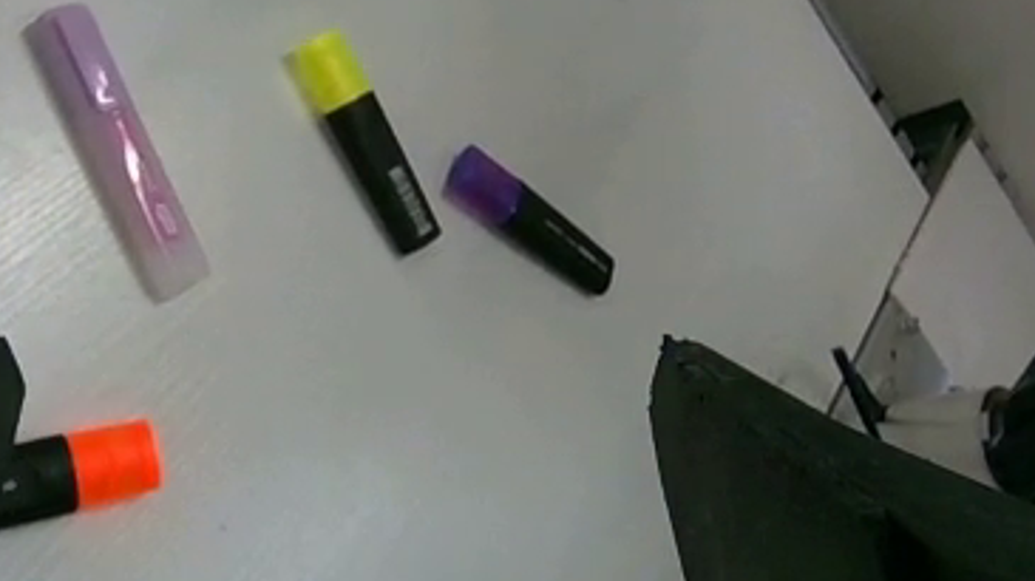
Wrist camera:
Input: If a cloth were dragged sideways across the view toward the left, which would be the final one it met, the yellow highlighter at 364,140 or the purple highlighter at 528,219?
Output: the yellow highlighter
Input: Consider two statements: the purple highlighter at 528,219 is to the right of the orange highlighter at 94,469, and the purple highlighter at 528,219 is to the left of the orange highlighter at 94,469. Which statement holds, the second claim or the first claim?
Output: the first claim
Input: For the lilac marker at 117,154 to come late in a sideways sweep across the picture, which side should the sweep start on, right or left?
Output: right
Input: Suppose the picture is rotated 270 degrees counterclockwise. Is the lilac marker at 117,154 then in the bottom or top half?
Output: top
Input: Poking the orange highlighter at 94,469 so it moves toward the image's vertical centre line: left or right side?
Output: left
